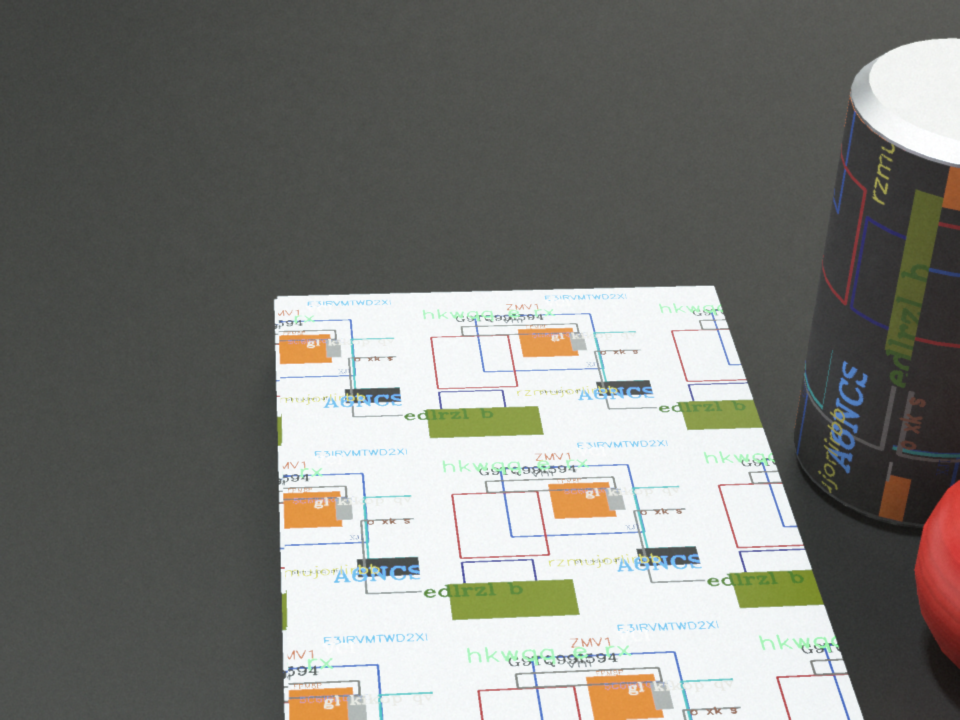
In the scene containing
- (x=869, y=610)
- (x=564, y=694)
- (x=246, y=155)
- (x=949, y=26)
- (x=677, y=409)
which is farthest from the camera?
(x=949, y=26)

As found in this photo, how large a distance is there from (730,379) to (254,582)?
0.495ft

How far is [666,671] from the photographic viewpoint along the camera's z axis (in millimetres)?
475

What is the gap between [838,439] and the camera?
1.783 feet

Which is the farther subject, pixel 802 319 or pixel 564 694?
pixel 802 319

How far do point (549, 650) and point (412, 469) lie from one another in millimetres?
76

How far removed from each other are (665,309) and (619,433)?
6.4 centimetres

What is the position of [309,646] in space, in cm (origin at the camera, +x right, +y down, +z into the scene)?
(-4.1, 6.9, 47.7)

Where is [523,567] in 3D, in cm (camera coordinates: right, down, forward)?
(1.1, 5.3, 50.3)

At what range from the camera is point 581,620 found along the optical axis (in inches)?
19.21

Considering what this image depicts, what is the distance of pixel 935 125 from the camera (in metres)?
0.487

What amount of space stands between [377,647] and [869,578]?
142 millimetres

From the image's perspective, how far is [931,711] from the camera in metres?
0.494

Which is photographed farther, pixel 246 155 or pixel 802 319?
pixel 246 155

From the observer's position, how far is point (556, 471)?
53.5 centimetres

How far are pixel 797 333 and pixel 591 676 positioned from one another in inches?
7.48

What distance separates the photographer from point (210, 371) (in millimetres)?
598

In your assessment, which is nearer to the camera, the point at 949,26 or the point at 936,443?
the point at 936,443

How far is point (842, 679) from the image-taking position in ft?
1.557

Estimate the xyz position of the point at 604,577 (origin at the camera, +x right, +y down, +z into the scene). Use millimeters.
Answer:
(32, 55, 501)

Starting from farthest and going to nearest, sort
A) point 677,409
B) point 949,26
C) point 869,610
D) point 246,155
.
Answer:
1. point 949,26
2. point 246,155
3. point 677,409
4. point 869,610

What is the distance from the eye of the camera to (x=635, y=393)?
0.564 meters

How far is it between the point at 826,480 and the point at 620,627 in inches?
3.83
